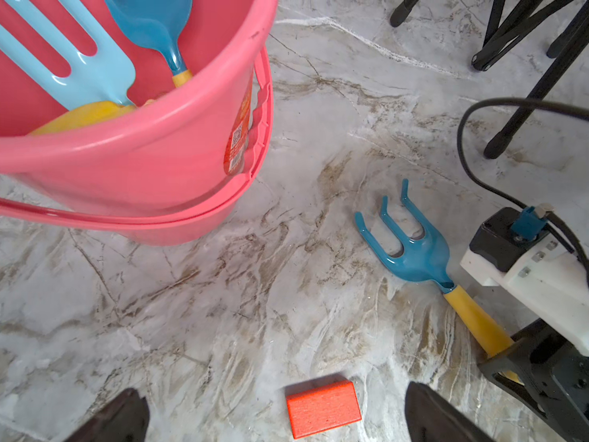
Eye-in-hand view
In image terms, is the needed movement of the yellow plastic scoop near (84, 116) to the left or to the right to align it with the gripper?
a) left
b) right

b

Versus the yellow plastic scoop near (84, 116), is the dark blue plastic toy rake near (415, 256) further right or further left in the image?
a) right
b) left

a

depth check: moving the dark blue plastic toy rake near (415, 256) to the yellow plastic scoop near (84, 116), does it go closer to the camera or farther from it?
a) closer
b) farther

a

Which vertical direction, in this photo, should the gripper move to put distance between itself and the yellow plastic scoop near (84, 116)?
a) down
b) up

a

